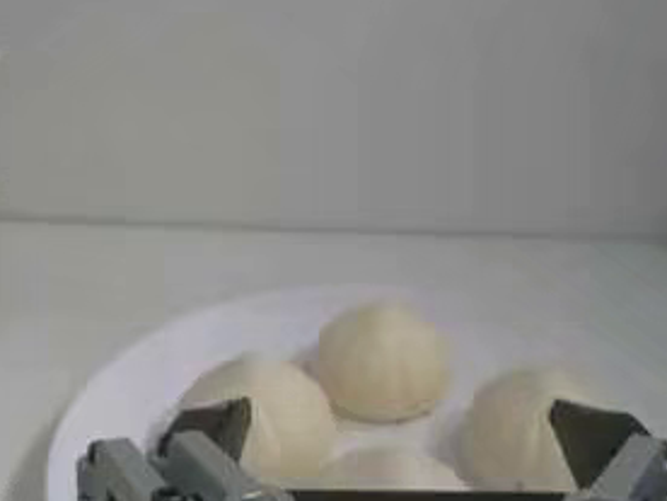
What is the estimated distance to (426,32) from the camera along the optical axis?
26.20 inches

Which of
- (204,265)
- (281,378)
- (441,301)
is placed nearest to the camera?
(281,378)

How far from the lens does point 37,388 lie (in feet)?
1.524

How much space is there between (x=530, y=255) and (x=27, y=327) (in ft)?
1.373

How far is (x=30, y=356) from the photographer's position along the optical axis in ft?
1.626

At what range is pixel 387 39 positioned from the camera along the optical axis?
666 mm

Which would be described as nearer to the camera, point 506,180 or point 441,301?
point 441,301

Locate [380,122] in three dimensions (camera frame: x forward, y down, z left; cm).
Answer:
(69.5, -11.2, -4.2)

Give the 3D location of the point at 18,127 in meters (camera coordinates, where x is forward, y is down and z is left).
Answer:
(0.683, -0.105, 0.267)

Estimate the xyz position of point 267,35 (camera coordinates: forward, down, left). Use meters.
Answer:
(0.662, -0.179, 0.055)

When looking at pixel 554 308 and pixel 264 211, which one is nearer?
pixel 554 308

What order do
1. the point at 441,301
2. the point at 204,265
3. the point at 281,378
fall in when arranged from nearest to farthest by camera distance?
the point at 281,378 → the point at 441,301 → the point at 204,265

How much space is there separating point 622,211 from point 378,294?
1.041 ft

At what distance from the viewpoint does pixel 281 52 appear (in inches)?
26.30

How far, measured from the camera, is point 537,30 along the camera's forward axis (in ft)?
2.193

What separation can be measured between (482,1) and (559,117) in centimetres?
12.6

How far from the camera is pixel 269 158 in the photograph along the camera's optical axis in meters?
0.704

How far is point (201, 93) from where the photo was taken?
26.71 inches

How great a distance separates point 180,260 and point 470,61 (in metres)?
0.295

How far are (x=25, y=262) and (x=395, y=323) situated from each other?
32.9cm

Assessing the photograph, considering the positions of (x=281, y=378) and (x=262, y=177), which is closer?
(x=281, y=378)

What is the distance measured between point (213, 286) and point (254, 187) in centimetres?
13.7

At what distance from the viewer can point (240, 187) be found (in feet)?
2.337
